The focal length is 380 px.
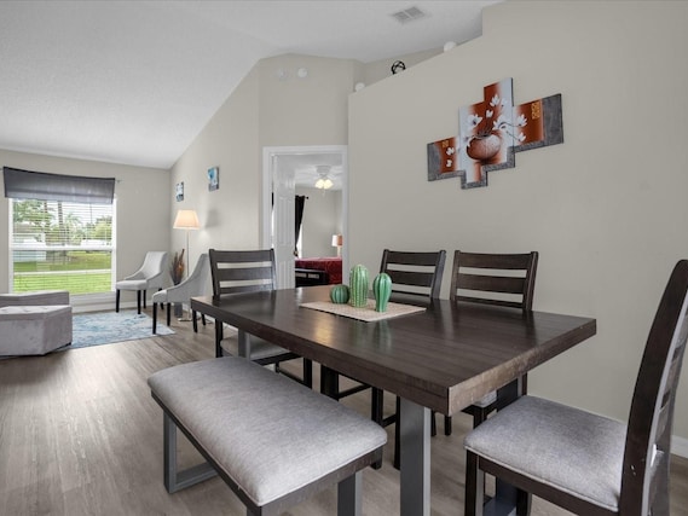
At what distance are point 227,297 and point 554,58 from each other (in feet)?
7.44

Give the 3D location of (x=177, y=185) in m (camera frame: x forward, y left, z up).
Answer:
(6.21, 2.71, 1.18)

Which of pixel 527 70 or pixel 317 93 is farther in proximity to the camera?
pixel 317 93

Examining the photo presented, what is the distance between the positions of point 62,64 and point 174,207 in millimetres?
2851

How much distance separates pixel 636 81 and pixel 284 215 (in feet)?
10.9

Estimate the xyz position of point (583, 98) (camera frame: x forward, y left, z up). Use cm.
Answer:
(203, -132, 88)

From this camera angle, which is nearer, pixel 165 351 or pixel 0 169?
pixel 165 351

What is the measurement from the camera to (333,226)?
877 cm

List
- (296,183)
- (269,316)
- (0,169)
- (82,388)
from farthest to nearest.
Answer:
(296,183) > (0,169) > (82,388) > (269,316)

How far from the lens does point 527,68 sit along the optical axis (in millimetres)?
2259

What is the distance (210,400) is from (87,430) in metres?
1.43

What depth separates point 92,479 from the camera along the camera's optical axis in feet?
5.38

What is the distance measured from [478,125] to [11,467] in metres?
3.11

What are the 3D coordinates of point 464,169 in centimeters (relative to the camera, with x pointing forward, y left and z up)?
(257, -84, 61)

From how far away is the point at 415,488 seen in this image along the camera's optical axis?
921mm

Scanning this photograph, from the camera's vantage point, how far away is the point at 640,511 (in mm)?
736

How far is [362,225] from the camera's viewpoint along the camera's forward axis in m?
3.37

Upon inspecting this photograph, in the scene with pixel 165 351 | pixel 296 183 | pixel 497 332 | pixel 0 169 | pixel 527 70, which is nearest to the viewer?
pixel 497 332

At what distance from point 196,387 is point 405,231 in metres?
2.09

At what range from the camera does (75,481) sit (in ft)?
5.33

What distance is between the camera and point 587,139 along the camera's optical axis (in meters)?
2.01

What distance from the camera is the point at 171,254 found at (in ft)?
20.8

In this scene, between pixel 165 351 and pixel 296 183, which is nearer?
pixel 165 351
